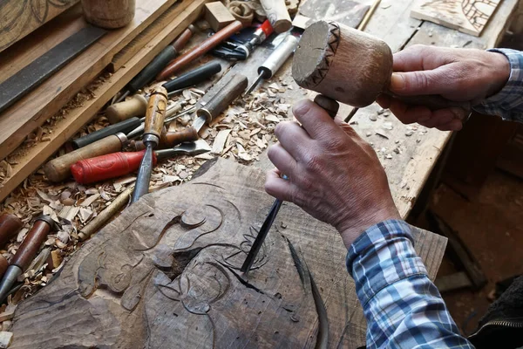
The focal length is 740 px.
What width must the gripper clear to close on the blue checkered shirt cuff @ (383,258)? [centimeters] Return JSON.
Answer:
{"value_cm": 10.0}
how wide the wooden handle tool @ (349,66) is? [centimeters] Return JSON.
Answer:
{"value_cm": 8.6}
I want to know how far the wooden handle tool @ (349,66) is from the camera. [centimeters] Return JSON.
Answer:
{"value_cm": 89.2}
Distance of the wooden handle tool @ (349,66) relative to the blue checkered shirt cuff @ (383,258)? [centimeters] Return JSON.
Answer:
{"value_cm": 23.7}
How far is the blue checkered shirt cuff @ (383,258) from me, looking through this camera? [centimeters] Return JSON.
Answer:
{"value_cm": 90.9}
